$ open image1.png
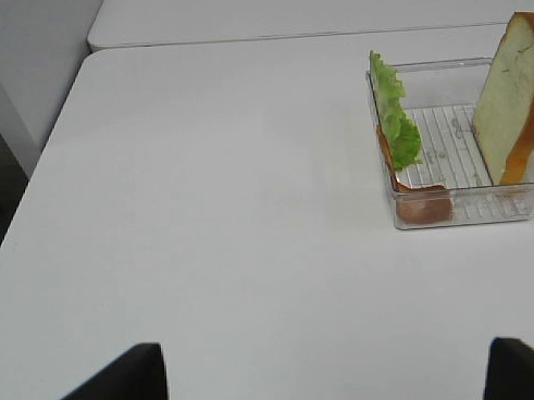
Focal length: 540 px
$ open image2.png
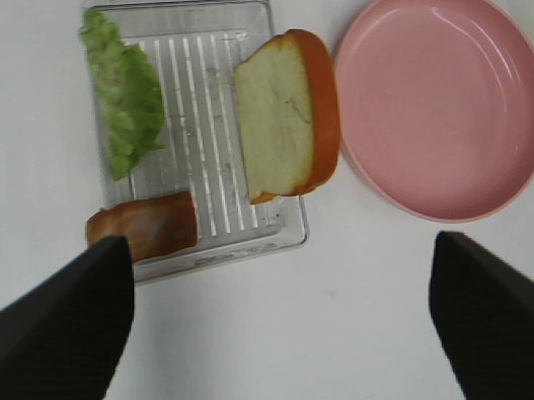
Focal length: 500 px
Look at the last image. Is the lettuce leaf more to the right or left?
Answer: left
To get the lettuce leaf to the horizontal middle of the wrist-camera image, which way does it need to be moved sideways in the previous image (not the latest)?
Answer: left
